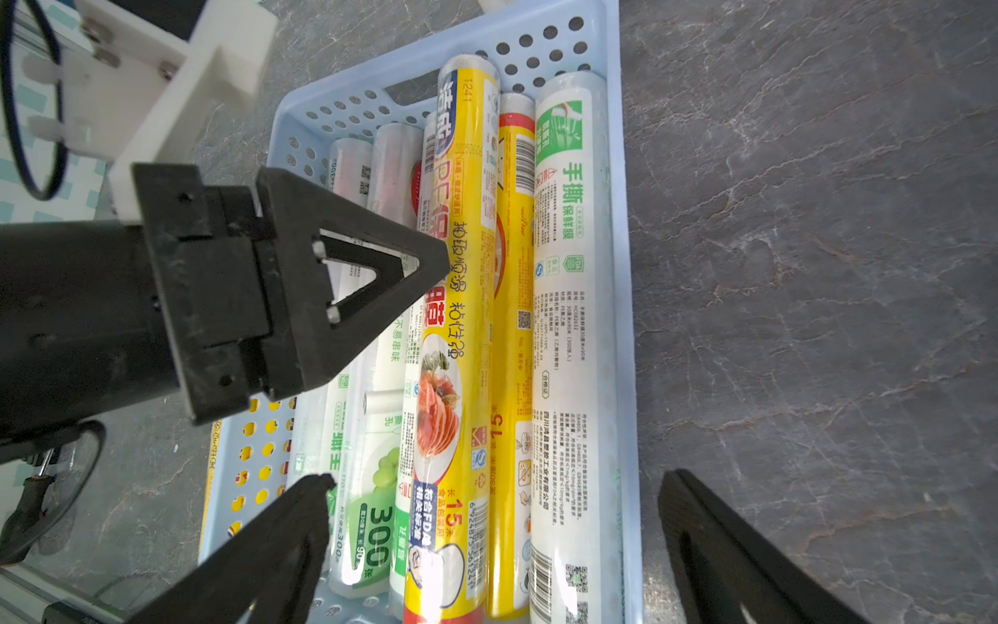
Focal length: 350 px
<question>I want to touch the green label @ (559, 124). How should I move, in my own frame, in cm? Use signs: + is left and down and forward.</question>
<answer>[-4.0, -8.3, 17.3]</answer>
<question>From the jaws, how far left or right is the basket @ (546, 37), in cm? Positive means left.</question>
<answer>-3.1</answer>
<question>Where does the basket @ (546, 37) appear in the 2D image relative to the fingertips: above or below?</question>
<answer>above</answer>
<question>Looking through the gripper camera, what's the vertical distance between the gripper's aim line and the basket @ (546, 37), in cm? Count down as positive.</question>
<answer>-12.7</answer>
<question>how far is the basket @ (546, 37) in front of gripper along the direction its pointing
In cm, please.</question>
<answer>19.2</answer>
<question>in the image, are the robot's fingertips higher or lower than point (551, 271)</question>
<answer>lower</answer>
